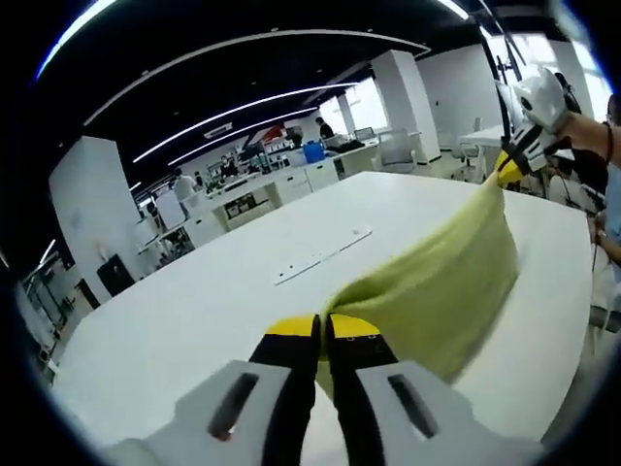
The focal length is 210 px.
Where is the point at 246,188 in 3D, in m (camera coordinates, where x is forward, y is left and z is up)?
(2.486, 0.931, 0.530)

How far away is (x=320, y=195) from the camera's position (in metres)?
1.001

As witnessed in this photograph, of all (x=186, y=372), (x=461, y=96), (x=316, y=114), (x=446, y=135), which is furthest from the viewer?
(x=316, y=114)

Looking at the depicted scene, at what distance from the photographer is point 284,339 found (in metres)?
0.081

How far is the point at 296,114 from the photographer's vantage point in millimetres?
5667

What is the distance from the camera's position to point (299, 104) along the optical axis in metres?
5.568

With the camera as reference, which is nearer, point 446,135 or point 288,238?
point 288,238

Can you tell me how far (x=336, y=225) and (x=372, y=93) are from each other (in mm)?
5309

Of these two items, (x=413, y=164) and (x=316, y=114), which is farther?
(x=316, y=114)

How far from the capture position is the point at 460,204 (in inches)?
19.46

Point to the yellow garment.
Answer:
[446,282]

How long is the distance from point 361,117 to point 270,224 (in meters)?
5.495

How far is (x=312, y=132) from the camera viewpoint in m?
5.710

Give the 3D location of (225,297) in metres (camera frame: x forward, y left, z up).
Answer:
(0.479, 0.247, -0.177)

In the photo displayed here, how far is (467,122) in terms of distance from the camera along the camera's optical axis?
3029 millimetres

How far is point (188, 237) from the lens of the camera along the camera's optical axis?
6.639 feet

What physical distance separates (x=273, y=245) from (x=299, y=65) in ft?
13.750

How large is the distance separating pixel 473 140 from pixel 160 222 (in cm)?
369.7
